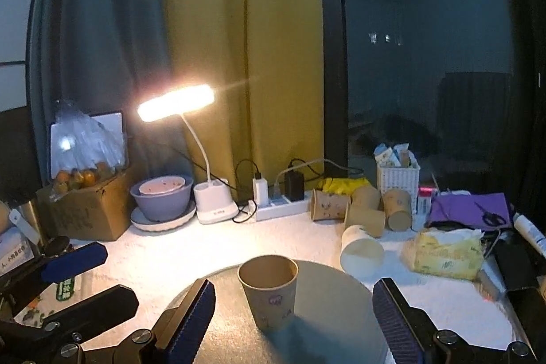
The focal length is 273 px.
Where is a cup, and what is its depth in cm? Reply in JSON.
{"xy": [269, 295], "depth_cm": 29.5}
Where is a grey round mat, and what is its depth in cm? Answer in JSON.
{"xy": [333, 345], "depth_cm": 29.9}
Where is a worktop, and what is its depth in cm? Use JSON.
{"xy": [173, 246], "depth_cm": 52.9}
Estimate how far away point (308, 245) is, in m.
0.531
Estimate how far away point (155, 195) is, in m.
0.560
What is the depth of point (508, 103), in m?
0.736
